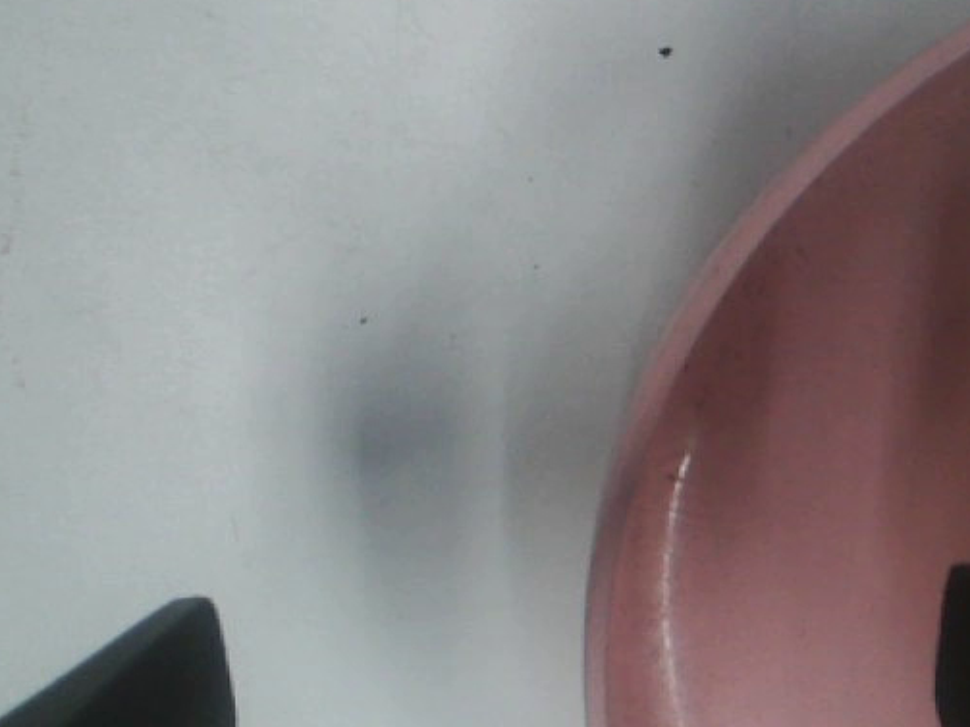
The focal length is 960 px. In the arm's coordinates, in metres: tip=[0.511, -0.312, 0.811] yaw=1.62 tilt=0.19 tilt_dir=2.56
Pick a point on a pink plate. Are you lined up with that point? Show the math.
Pink plate: pixel (835, 471)
Where the gripper would land: (532, 529)
Error right in the picture ~ 0.051 m
Error up in the picture ~ 0.010 m
Picture right, in the arm's axes = (cos(yaw), sin(yaw)) = (cos(1.62), sin(1.62)) = (-0.049, 0.999)
Picture up, in the arm's axes = (-sin(yaw), cos(yaw)) = (-0.999, -0.049)
Move = error right * picture right + error up * picture up = 0.051 * (-0.049, 0.999) + 0.010 * (-0.999, -0.049) = (-0.012, 0.050) m
Target = tip + move = (0.511, -0.312) + (-0.012, 0.050) = (0.499, -0.262) m
Distance to move = sqrt((-0.012)**2 + 0.050**2) = 0.051 m
Lined up (within 0.02 m)? 0.051 >= 0.02, so no
